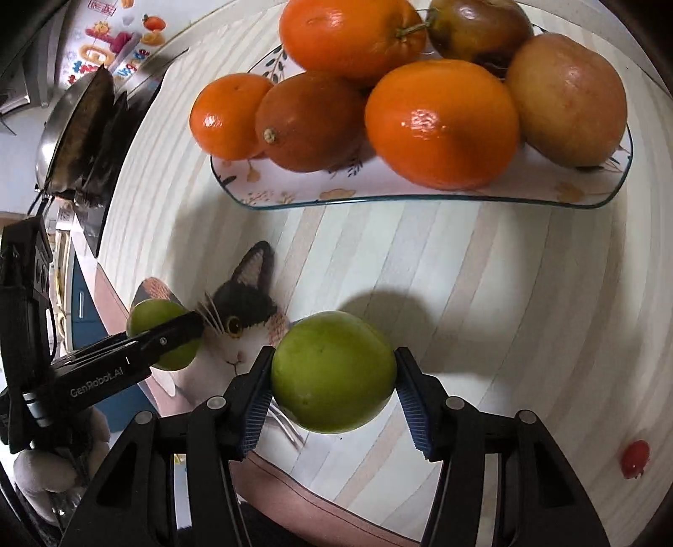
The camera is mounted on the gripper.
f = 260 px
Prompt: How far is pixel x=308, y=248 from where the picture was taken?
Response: From where the picture was taken, pixel x=308, y=248 is about 6.0 in away.

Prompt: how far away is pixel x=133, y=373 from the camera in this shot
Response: Relative to the camera, pixel x=133, y=373 sits at a depth of 3.8 in.

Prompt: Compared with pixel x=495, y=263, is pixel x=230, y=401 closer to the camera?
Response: Yes

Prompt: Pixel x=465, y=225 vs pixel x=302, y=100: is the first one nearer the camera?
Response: No

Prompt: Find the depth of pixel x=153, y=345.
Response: Pixel x=153, y=345 has a depth from the camera of 4.9 in.

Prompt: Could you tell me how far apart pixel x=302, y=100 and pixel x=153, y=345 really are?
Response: Taking depth into account, pixel x=302, y=100 and pixel x=153, y=345 are 5.9 in apart.

